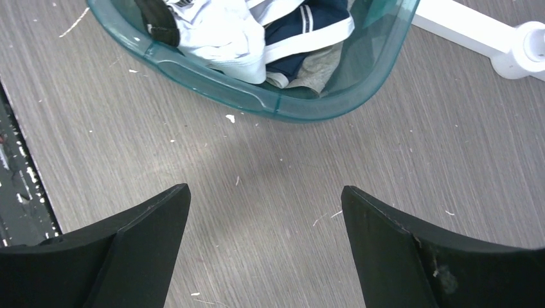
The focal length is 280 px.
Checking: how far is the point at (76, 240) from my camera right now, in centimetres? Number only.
7.3
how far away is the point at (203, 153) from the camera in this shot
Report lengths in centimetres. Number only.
28.4
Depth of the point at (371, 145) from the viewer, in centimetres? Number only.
30.8
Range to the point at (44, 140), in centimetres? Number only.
26.4
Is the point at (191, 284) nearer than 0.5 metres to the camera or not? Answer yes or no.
yes
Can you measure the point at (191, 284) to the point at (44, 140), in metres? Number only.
0.201
